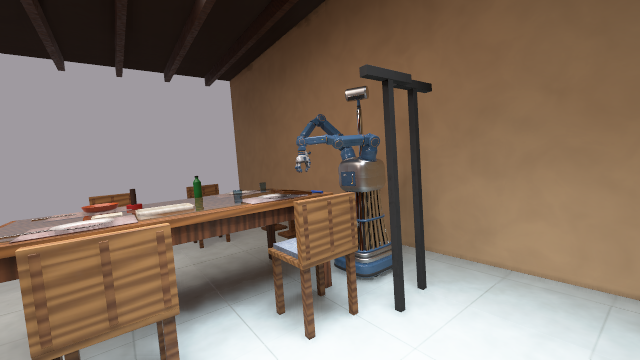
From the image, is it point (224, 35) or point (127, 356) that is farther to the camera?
point (224, 35)

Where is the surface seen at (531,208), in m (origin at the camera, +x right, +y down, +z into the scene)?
(1.673, 0.225, 2.143)

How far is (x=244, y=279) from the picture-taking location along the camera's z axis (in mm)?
2517

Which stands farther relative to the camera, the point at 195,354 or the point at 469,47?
the point at 469,47

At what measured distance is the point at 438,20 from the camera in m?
2.582

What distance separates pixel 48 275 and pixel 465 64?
3.010 meters

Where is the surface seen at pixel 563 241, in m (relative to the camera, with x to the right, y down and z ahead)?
(1.804, 0.456, 2.007)

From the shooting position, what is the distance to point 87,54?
16.204 feet

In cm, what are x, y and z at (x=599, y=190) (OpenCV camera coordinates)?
(188.9, 7.1, 183.1)

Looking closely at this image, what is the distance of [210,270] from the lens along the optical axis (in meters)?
2.806

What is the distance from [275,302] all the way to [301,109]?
327.2 centimetres

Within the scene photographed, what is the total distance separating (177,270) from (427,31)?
354.6cm

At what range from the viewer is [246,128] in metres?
6.458

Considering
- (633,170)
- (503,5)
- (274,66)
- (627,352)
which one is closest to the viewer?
(627,352)

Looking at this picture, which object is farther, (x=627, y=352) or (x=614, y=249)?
(x=614, y=249)

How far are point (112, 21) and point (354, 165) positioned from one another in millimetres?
4287

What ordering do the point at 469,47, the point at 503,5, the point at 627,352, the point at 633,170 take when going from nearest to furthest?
the point at 627,352, the point at 633,170, the point at 503,5, the point at 469,47

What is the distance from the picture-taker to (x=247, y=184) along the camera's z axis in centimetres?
674.5

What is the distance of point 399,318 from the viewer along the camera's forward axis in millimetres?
1733

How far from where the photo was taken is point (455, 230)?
2649 mm

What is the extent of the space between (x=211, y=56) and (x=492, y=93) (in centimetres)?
510.0

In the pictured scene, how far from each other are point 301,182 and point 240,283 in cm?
252.6

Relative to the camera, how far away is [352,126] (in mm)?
3634
